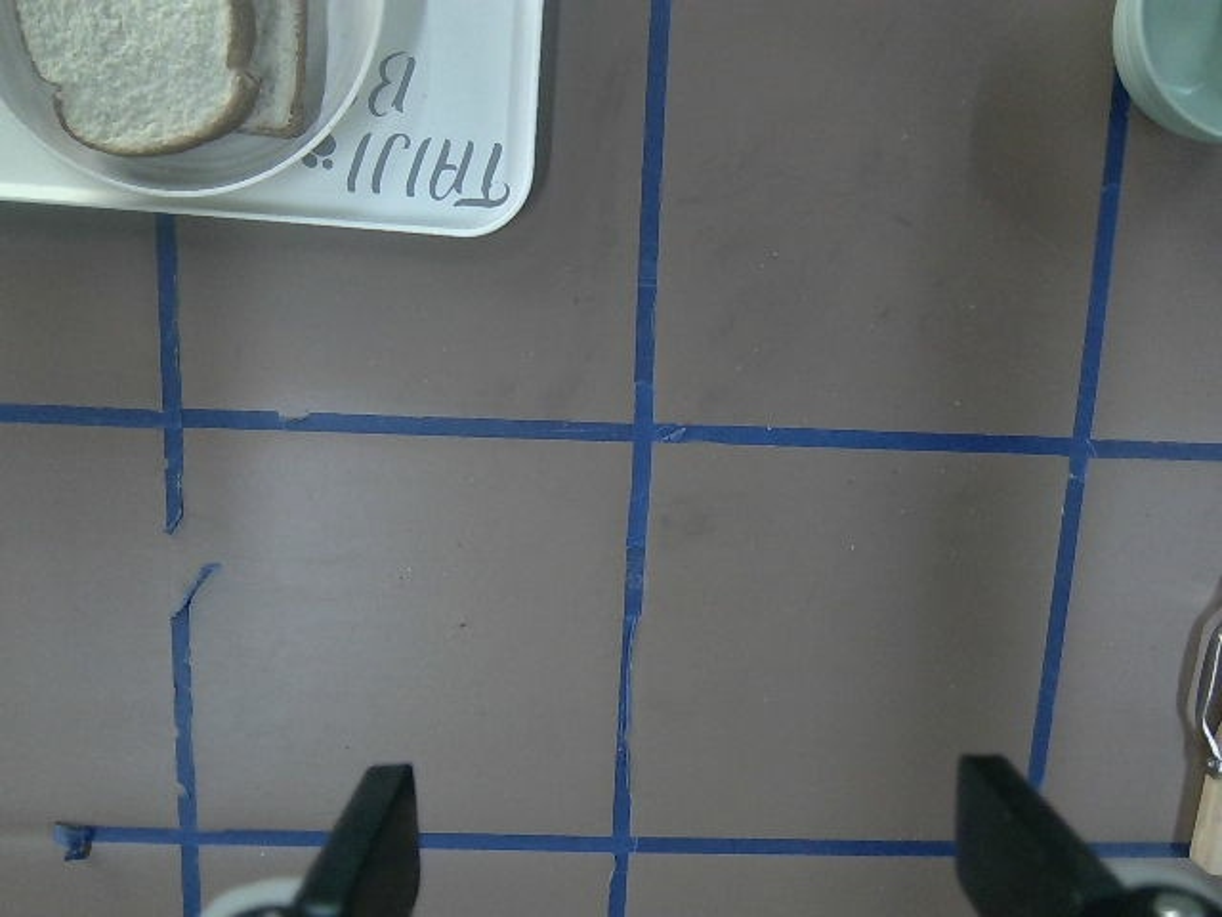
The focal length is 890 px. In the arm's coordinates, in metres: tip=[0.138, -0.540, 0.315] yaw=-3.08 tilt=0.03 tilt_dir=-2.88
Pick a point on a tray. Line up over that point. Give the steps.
Tray: at (443, 106)
Going straight down, the gripper lands at: (619, 505)
Offset right in the image ≈ -0.083 m
Offset up in the image ≈ 0.203 m
Image right, in the arm's axes = (cos(yaw), sin(yaw)) = (cos(-3.08), sin(-3.08)) = (-0.998, -0.062)
Image up, in the arm's axes = (-sin(yaw), cos(yaw)) = (0.062, -0.998)
Move = offset right · image right + offset up · image up = -0.083 · (-0.998, -0.062) + 0.203 · (0.062, -0.998) = (0.095, -0.197) m
New position = tip + move = (0.138, -0.540) + (0.095, -0.197) = (0.233, -0.737) m
Length of the move = √(0.095² + (-0.197)²) = 0.219 m
Lined up to begin with (within 0.02 m)? 0.219 ≥ 0.02, so no
